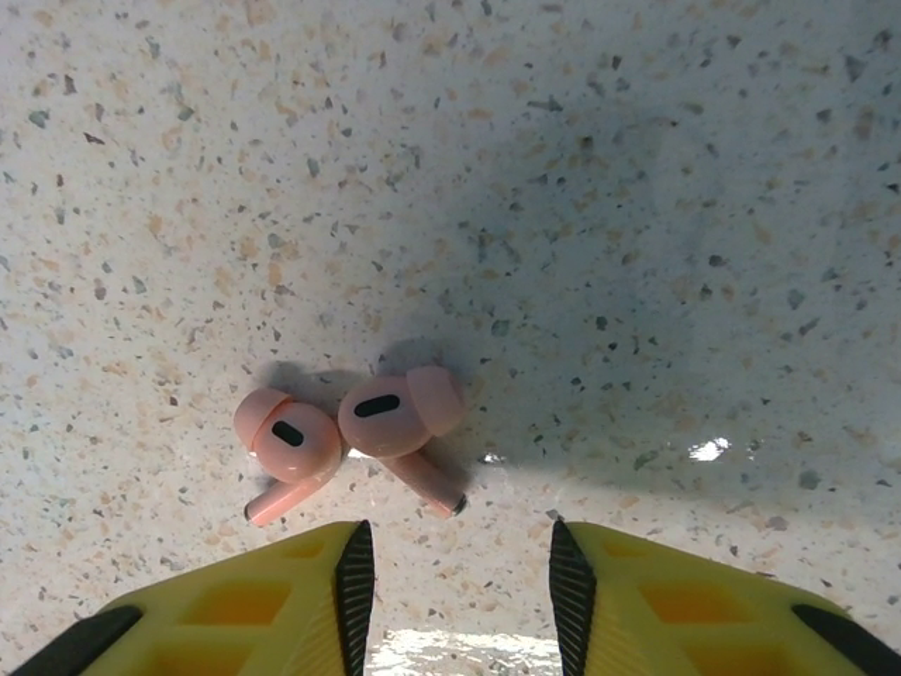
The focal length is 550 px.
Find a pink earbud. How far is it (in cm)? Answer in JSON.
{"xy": [289, 435], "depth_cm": 10.3}
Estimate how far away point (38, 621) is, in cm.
14.7
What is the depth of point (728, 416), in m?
0.098
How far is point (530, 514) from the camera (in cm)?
11.0
